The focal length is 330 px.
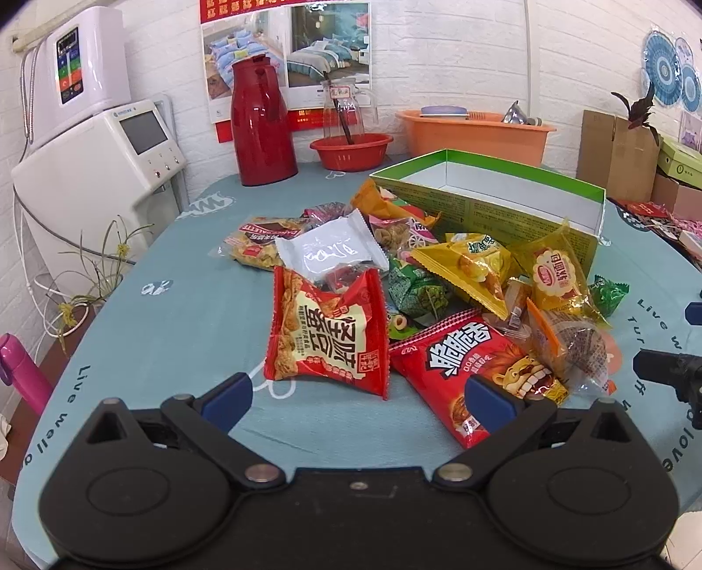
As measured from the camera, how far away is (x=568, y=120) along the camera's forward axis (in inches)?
28.12

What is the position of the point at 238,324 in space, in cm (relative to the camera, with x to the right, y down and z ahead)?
(-11.2, 2.2, 28.7)

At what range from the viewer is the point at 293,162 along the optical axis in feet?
2.234

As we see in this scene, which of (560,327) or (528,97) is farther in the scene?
(528,97)

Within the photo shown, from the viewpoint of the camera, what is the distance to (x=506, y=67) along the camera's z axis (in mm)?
633

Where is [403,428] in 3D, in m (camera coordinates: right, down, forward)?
(0.028, 0.081, 0.194)

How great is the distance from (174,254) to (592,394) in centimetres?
52.1

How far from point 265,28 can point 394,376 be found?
787 mm

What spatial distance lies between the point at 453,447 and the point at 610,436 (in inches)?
4.95

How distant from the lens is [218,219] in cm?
51.3

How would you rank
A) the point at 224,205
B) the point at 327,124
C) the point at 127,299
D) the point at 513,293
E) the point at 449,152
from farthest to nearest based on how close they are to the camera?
the point at 327,124 → the point at 224,205 → the point at 449,152 → the point at 127,299 → the point at 513,293

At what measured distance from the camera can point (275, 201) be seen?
1.808 feet

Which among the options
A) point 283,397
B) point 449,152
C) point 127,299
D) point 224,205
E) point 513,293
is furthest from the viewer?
point 224,205

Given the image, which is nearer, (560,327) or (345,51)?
(560,327)

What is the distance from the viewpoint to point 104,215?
1.777ft

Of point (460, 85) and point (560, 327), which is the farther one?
point (460, 85)

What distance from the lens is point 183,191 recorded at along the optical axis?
76.1cm

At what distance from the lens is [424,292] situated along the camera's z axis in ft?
0.783

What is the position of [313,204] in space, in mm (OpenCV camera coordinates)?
(-74, -157, 513)

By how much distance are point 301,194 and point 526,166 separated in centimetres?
38.5

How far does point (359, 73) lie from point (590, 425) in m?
0.795

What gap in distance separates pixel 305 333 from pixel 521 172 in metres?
0.419

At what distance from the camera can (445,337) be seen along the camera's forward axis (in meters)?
0.216
